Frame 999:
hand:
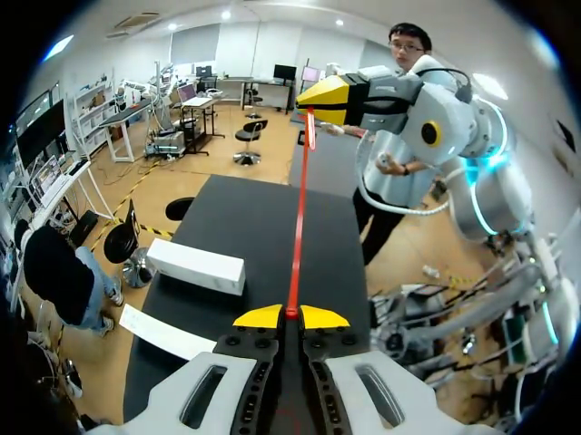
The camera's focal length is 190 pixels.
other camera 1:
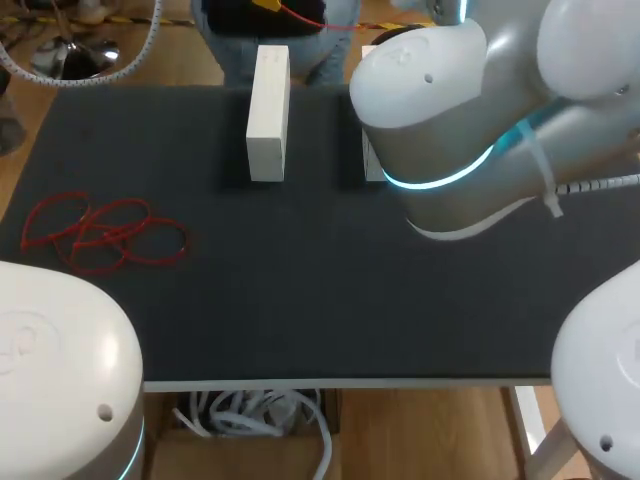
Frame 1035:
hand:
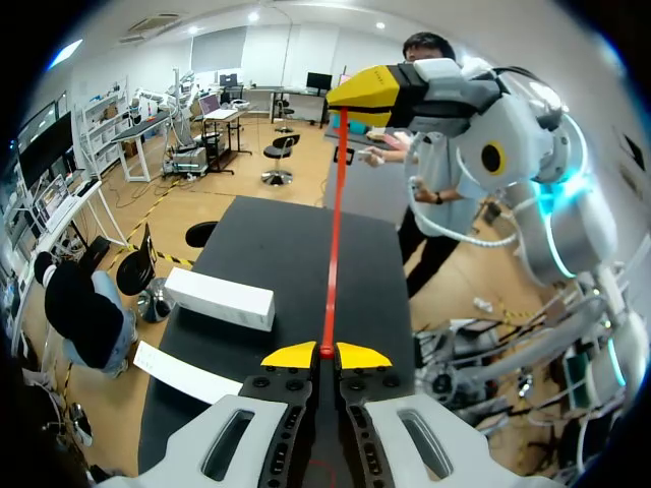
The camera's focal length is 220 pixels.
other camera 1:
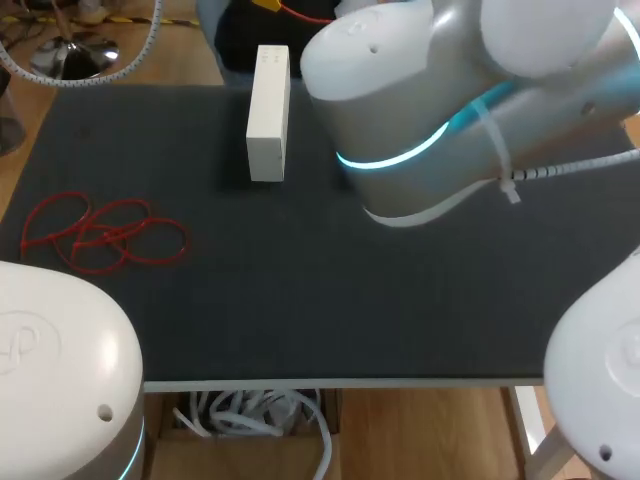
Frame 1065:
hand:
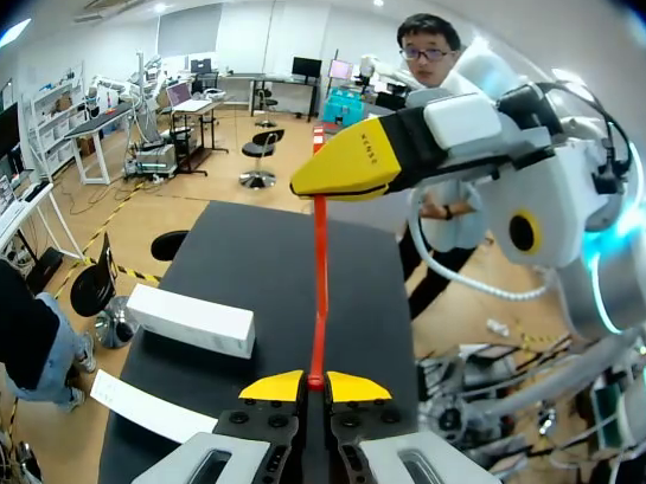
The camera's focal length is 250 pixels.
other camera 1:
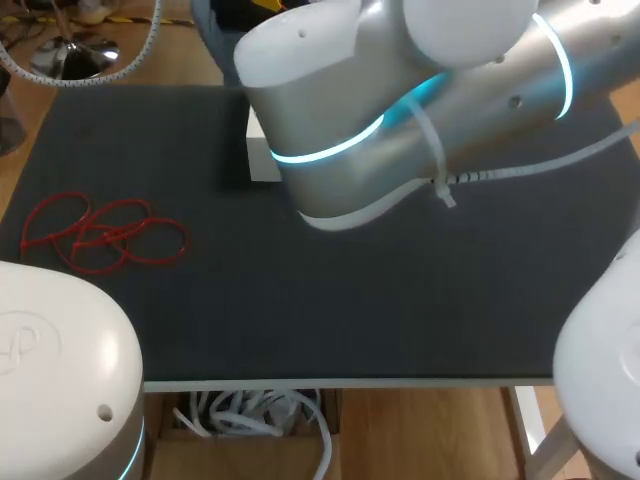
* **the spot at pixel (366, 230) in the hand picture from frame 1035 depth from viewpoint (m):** 0.84
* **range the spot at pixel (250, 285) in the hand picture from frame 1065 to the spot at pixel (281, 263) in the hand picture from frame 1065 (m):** 0.12
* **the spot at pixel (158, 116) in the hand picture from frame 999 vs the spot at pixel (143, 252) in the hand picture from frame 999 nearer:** spot at pixel (143, 252) in the hand picture from frame 999
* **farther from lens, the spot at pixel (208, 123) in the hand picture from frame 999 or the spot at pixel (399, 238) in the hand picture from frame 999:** spot at pixel (208, 123) in the hand picture from frame 999
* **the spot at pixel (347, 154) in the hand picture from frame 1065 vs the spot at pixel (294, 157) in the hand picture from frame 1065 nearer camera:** spot at pixel (347, 154) in the hand picture from frame 1065
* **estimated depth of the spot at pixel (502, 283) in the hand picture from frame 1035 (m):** 1.91
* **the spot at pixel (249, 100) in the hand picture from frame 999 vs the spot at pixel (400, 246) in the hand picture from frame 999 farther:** spot at pixel (249, 100) in the hand picture from frame 999
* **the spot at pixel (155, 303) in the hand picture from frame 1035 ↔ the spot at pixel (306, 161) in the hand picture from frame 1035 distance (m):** 2.57
